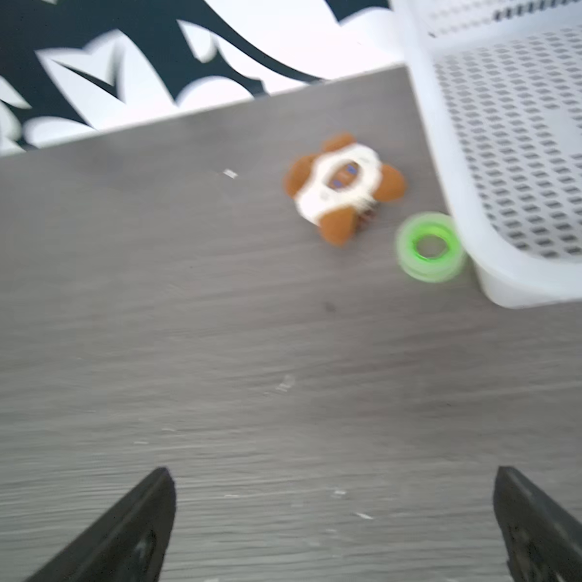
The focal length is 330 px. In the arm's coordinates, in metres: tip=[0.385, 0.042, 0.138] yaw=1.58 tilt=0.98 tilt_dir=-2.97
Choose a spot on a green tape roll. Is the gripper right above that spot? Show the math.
Green tape roll: pixel (431, 247)
Where the gripper would land: (383, 482)
Offset right in the image ≈ 0.048 m
Offset up in the image ≈ 0.148 m
Image right, in the arm's axes = (cos(yaw), sin(yaw)) = (cos(1.58), sin(1.58)) = (-0.009, 1.000)
Image up, in the arm's axes = (-sin(yaw), cos(yaw)) = (-1.000, -0.009)
Move = offset right × image right + offset up × image up = 0.048 × (-0.009, 1.000) + 0.148 × (-1.000, -0.009) = (-0.148, 0.047) m
Target = tip + move = (0.385, 0.042) + (-0.148, 0.047) = (0.237, 0.089) m
Length of the move = √((-0.148)² + 0.047²) = 0.155 m
Lined up (within 0.02 m)? 0.155 ≥ 0.02, so no
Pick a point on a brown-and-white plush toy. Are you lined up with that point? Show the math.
Brown-and-white plush toy: pixel (345, 182)
Where the gripper would land: (383, 482)
Offset right in the image ≈ -0.010 m
Offset up in the image ≈ 0.191 m
Image right, in the arm's axes = (cos(yaw), sin(yaw)) = (cos(1.58), sin(1.58)) = (-0.009, 1.000)
Image up, in the arm's axes = (-sin(yaw), cos(yaw)) = (-1.000, -0.009)
Move = offset right × image right + offset up × image up = -0.010 × (-0.009, 1.000) + 0.191 × (-1.000, -0.009) = (-0.191, -0.012) m
Target = tip + move = (0.385, 0.042) + (-0.191, -0.012) = (0.194, 0.030) m
Length of the move = √((-0.191)² + (-0.012)²) = 0.191 m
Lined up (within 0.02 m)? 0.191 ≥ 0.02, so no
